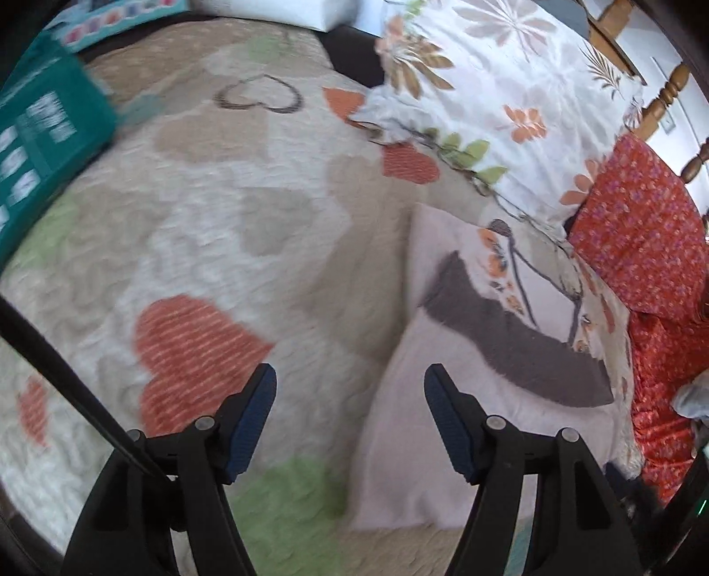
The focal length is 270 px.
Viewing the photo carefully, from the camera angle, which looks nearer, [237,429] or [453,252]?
[237,429]

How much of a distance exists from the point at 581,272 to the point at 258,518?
60.3 centimetres

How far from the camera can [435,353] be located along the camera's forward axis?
173 millimetres

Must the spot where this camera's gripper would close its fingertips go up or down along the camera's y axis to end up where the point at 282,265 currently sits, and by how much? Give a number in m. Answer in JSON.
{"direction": "up", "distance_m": 0.055}

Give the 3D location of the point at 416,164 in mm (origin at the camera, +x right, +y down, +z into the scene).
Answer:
(80, -161, 298)

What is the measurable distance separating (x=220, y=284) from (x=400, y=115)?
29.7 cm

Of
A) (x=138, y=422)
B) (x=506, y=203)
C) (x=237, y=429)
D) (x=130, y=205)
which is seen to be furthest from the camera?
(x=506, y=203)

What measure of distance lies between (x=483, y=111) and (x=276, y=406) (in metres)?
0.400

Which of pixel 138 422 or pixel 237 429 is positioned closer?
pixel 237 429

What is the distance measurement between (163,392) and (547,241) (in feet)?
1.720

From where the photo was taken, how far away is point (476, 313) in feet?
0.693

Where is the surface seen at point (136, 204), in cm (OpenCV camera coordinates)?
(-15.4, -6.6, 14.2)

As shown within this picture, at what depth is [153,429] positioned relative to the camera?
10.2cm

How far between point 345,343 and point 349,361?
0.48 inches

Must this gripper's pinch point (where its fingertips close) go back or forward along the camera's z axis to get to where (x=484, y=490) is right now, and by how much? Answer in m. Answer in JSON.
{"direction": "back", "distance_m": 0.083}

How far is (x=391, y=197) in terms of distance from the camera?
256mm

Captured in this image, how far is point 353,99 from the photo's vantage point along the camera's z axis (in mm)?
312

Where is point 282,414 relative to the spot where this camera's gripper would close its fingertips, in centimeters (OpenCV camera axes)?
(-3.7, 2.9, 0.4)

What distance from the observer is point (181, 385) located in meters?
0.120

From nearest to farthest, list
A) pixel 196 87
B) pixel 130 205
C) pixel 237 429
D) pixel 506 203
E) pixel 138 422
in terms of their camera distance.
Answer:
pixel 237 429 < pixel 138 422 < pixel 130 205 < pixel 196 87 < pixel 506 203

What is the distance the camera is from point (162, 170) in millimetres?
160

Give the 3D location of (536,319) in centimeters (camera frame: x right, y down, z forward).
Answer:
(22.0, 2.7, 26.8)

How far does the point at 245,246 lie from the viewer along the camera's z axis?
171 mm

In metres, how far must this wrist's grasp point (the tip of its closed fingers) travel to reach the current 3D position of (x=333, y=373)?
0.035

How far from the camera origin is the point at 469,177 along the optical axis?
0.331m

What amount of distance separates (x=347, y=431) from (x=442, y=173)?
1.030 feet
